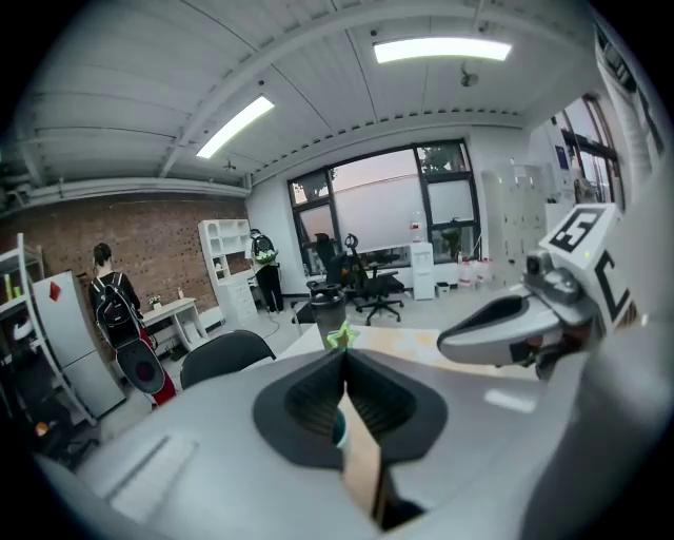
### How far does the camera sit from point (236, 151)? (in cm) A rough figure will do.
196 cm.

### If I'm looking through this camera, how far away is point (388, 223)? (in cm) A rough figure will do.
278 cm.

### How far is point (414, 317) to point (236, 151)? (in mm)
3666 mm.

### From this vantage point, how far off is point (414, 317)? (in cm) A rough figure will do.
185 cm.

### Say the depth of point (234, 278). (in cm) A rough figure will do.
261 cm.

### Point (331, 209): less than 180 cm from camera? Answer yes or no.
No.

